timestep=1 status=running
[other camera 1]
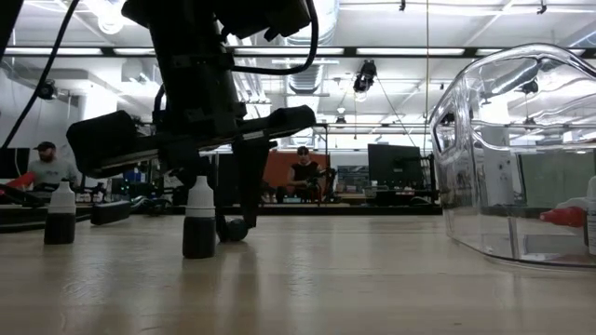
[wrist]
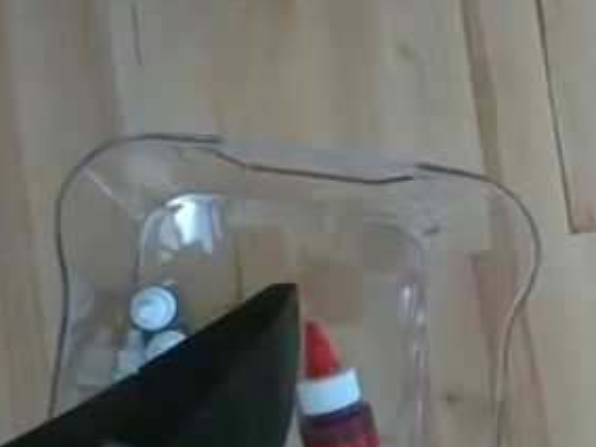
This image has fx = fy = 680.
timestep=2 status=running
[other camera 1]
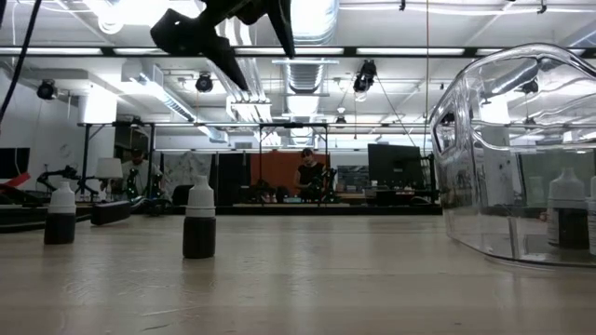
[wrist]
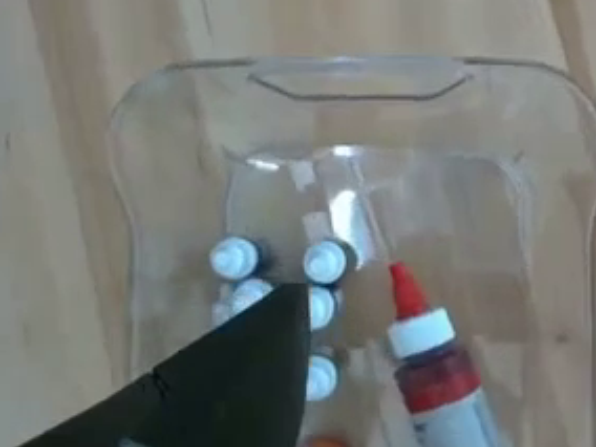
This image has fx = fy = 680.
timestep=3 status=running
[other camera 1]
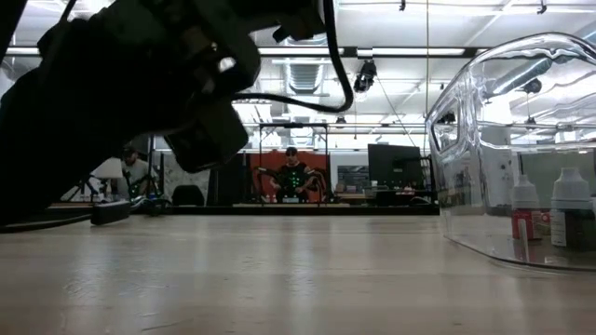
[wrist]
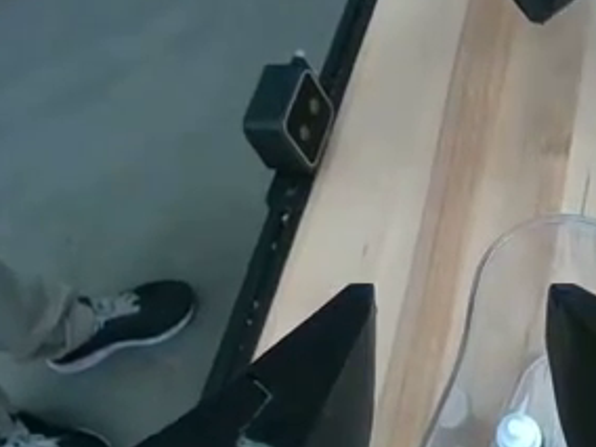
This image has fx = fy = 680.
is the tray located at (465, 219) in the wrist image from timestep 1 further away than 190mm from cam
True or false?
true
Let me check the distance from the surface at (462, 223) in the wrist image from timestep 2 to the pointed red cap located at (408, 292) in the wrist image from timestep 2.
47mm
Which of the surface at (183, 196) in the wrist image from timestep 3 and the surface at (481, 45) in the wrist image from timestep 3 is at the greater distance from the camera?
the surface at (183, 196) in the wrist image from timestep 3
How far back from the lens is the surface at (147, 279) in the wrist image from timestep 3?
1430mm
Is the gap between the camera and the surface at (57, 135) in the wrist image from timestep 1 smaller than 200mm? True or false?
false
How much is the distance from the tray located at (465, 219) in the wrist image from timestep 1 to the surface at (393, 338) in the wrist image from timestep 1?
72mm
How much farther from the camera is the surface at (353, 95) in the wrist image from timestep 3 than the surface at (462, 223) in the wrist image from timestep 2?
100mm
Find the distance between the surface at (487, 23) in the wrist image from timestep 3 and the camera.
410mm
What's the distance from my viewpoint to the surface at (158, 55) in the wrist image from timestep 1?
342mm
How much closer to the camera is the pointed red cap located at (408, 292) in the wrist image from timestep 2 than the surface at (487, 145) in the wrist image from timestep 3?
74mm
